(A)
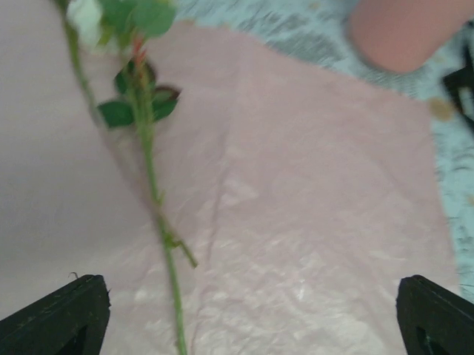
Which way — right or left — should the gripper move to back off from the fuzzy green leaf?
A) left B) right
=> B)
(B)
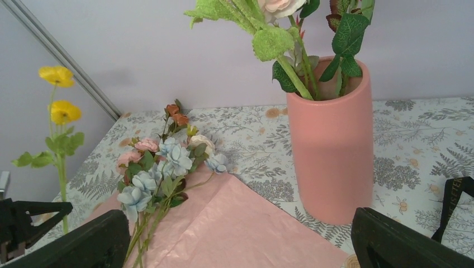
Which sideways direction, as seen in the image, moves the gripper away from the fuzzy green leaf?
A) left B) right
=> A)
